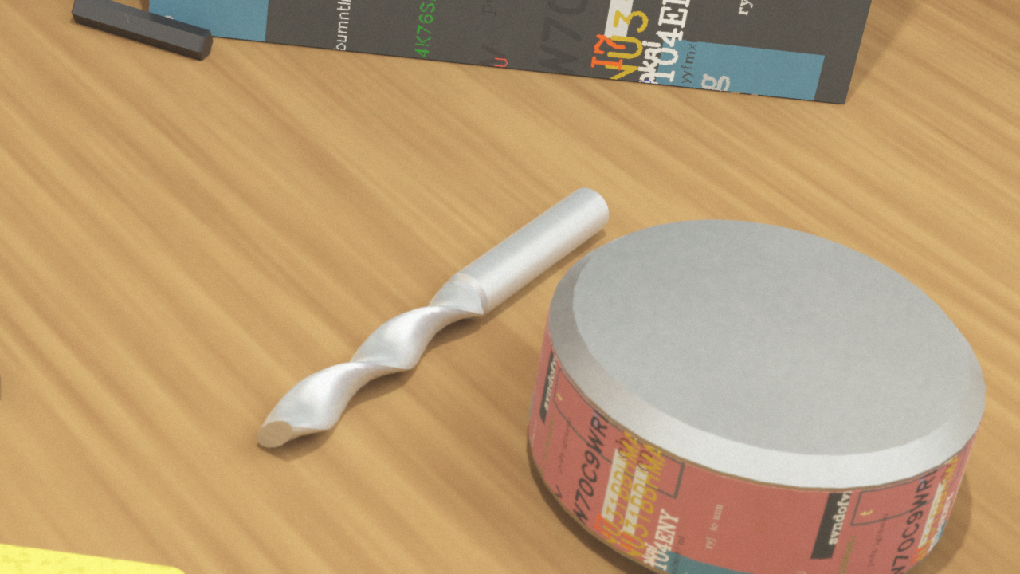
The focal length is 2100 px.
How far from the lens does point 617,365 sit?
0.38 m

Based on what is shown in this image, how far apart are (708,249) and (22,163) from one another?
162 mm

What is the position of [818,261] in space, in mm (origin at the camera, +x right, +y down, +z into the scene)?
(62, -5, 423)

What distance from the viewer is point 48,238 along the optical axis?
1.488 feet

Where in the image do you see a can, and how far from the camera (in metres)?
[752, 403], 0.379 metres

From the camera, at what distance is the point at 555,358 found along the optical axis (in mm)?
392

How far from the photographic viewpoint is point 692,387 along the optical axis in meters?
0.38

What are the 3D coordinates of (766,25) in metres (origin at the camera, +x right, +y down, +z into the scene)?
(0.067, -0.068, 0.543)

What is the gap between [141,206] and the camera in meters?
0.47

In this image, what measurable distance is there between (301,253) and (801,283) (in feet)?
0.38

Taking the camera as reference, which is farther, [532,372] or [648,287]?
[532,372]

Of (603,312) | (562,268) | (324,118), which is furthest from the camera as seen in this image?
(324,118)

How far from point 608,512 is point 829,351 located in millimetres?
53

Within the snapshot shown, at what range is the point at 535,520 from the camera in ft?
1.31

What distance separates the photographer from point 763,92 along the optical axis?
555mm

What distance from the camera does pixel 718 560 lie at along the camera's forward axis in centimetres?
37.9

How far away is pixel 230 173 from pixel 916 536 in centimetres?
18.6

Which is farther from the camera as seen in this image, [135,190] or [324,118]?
[324,118]
